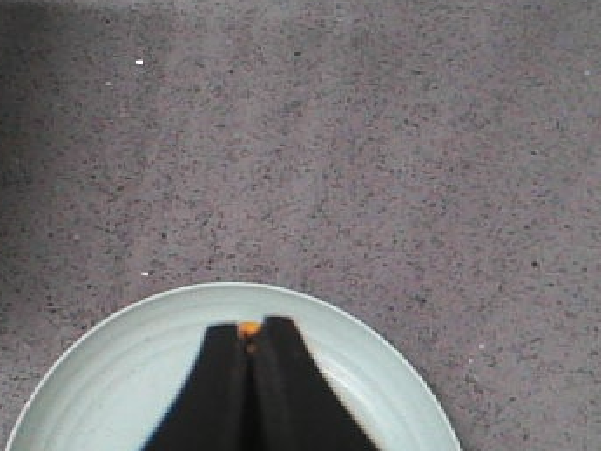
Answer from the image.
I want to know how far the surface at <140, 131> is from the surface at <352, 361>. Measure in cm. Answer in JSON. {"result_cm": 19.1}
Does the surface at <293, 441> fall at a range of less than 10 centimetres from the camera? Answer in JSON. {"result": true}
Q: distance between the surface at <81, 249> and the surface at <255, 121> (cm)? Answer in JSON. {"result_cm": 13.6}
